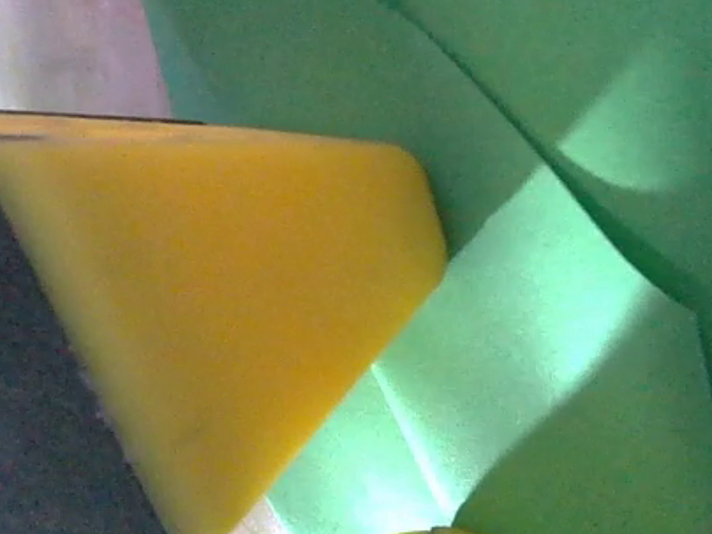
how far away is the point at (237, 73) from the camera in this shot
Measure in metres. 0.097m from the camera.
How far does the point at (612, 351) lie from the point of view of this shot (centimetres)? Somewhere near 6.1cm.
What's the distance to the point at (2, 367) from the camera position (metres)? 0.049m, roughly.
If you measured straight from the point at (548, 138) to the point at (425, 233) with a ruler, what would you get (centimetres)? approx 1.7cm
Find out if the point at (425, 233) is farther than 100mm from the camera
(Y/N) N.
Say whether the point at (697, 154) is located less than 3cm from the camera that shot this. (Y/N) N.
